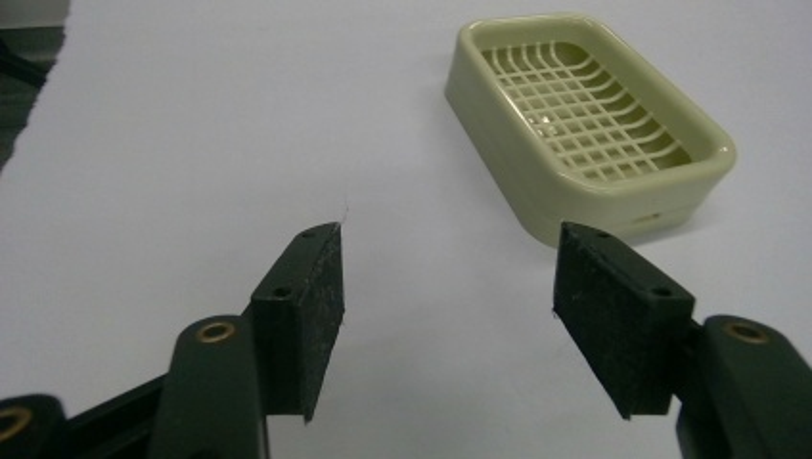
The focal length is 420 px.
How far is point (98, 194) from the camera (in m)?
0.164
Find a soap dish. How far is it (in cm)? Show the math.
Pixel: (608, 155)
Edge pixels: (460, 32), (675, 225)
Size in pixels = √((675 − 460)² + (225 − 32)²) = 289 px
Physical size ≈ 12.9 cm
Distance from the camera = focal length × physical size / size in pixels = 420 × 12.9 / 289 = 18.7 cm
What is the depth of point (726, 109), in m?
0.231
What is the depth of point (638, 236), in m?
0.172
